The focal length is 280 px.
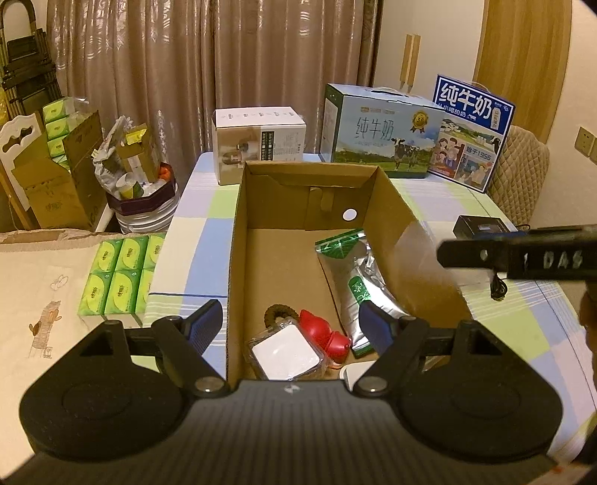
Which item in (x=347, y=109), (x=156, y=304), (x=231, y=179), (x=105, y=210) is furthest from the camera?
(x=105, y=210)

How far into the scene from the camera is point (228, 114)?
54.7 centimetres

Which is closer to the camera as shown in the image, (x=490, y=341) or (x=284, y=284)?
(x=490, y=341)

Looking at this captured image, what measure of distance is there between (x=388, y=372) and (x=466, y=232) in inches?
20.02

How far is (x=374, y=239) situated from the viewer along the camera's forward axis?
1.421 feet

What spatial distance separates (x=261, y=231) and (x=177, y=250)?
5.68 inches

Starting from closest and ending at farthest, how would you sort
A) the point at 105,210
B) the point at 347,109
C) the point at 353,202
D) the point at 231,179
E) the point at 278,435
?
the point at 278,435 < the point at 353,202 < the point at 347,109 < the point at 231,179 < the point at 105,210

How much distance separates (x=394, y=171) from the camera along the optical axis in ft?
2.112

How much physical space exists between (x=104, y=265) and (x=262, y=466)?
74.0cm

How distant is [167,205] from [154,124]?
66.5cm

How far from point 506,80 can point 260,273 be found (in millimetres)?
910

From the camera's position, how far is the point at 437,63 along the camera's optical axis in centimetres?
72.4

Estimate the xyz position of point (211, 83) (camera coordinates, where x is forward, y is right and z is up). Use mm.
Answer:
(1226, -411, 782)

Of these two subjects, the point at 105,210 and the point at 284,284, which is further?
the point at 105,210

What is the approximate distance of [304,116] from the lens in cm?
142.6

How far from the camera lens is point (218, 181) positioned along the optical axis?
0.568 m

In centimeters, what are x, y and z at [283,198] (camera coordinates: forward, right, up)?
(43.6, -1.4, 6.0)

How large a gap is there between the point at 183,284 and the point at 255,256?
0.118m

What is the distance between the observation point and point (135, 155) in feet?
2.841

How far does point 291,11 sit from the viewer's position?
3.476ft

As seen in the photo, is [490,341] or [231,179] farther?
[231,179]

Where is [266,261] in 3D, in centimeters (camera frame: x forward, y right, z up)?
(42.0, -3.8, -3.7)

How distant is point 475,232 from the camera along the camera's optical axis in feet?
1.457
